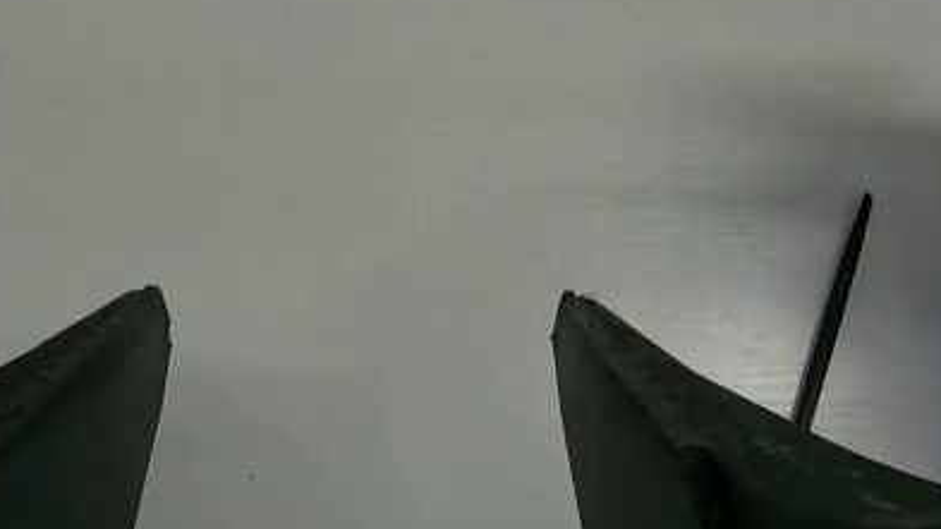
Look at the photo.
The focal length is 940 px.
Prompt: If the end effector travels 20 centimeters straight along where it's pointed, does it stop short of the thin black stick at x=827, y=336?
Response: Nope.

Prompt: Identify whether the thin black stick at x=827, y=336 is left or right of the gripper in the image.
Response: Right, as far as I can tell.

